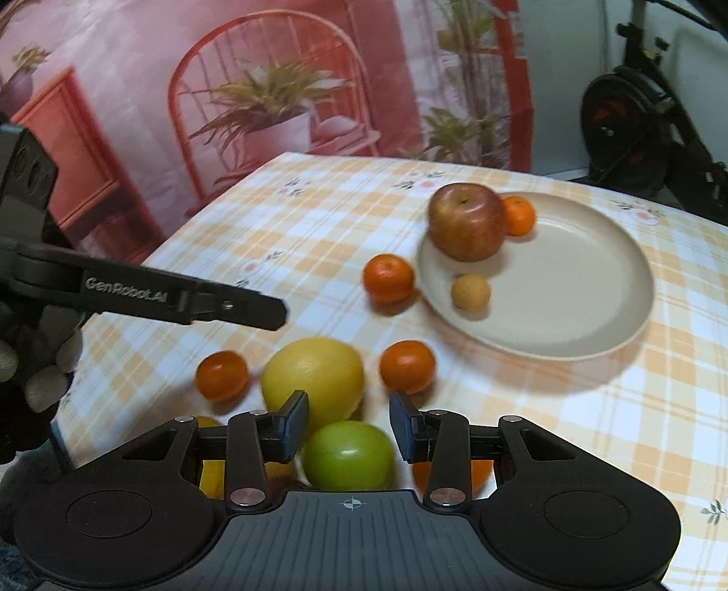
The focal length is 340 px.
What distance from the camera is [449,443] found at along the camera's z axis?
0.254 feet

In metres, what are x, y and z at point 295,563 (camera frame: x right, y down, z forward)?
(-0.008, 0.037, 0.042)

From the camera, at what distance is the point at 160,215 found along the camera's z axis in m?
0.629

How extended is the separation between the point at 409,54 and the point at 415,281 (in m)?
0.641

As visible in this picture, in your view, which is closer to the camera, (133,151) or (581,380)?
(581,380)

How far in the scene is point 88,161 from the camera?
476mm

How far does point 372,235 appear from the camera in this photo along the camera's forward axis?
33.7cm

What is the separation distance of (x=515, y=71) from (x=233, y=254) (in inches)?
34.17

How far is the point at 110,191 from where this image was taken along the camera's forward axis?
21.26 inches

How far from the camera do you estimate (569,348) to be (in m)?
0.189

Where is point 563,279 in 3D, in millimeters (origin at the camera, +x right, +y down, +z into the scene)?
(170, -31, 230)

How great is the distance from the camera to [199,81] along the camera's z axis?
0.485 m

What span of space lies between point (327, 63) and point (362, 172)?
0.331 m

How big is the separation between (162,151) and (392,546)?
0.733 metres

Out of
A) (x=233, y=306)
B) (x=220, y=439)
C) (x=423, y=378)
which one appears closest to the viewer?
(x=220, y=439)

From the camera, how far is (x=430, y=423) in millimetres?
100

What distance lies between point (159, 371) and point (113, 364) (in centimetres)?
8.7

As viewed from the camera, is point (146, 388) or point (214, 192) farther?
point (214, 192)

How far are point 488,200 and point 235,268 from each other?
10.55 inches

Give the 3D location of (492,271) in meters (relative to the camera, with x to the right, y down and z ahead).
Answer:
(0.115, -0.037, 0.255)

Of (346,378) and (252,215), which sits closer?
(346,378)

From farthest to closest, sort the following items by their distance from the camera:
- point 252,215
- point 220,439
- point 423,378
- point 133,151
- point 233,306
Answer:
point 133,151, point 252,215, point 423,378, point 233,306, point 220,439

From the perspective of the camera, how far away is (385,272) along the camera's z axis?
9.76 inches
